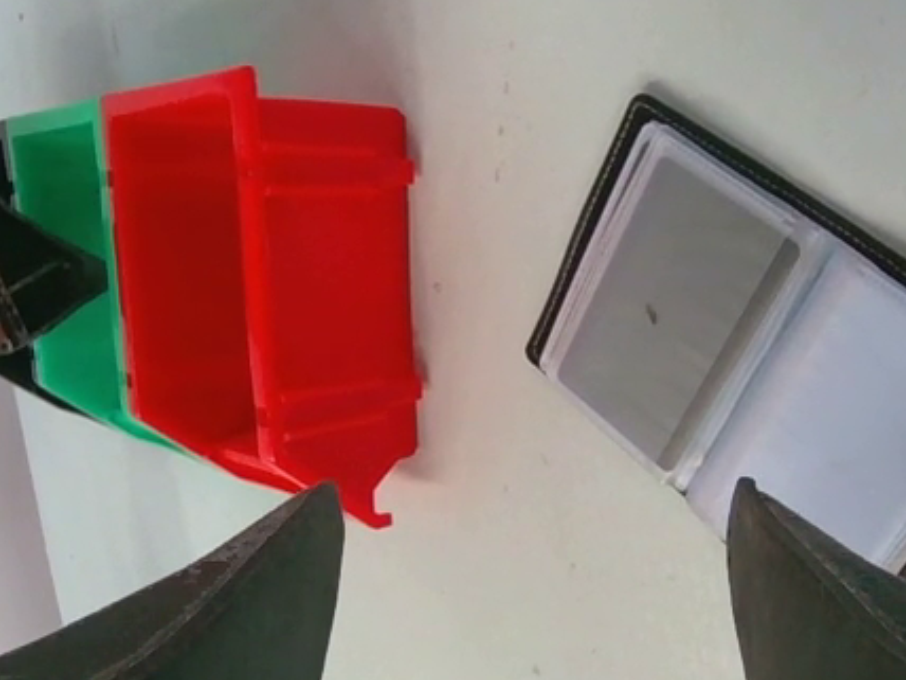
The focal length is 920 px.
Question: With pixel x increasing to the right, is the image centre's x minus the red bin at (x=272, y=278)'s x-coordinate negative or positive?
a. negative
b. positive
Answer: b. positive

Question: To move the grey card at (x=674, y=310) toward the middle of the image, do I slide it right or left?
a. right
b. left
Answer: b. left

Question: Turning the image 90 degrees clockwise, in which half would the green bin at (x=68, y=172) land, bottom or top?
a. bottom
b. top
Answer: b. top

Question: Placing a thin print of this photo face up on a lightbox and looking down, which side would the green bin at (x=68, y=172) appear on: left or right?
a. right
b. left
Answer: b. left

